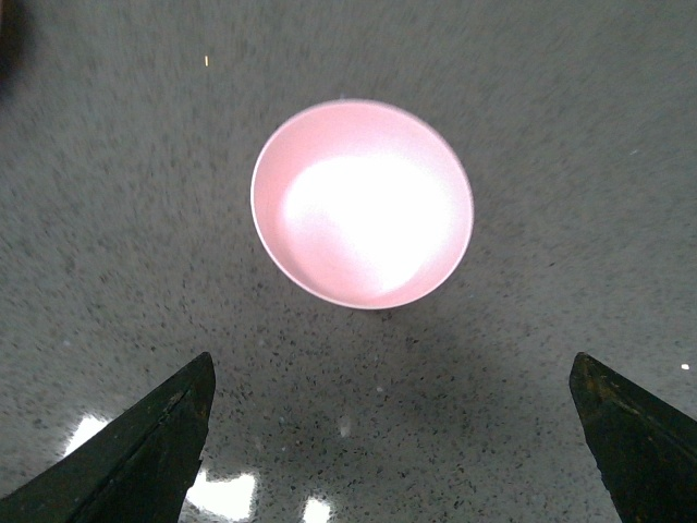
(1) What is the depth gap between the gripper fingertips and the bowl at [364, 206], along the approach direction only?
Solution: 18.0 centimetres
